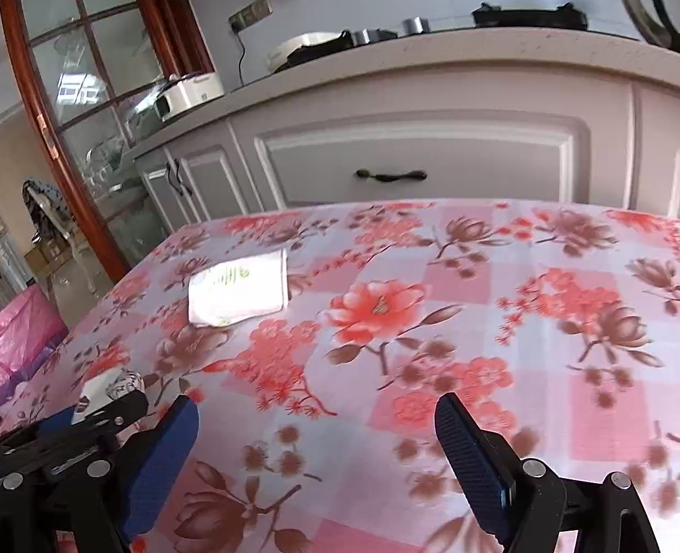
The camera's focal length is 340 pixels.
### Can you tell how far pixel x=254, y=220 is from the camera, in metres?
0.482 m

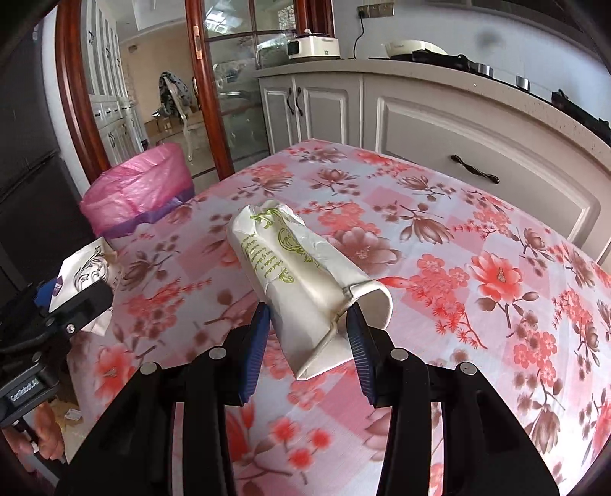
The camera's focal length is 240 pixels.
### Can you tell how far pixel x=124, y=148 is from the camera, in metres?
1.524 m

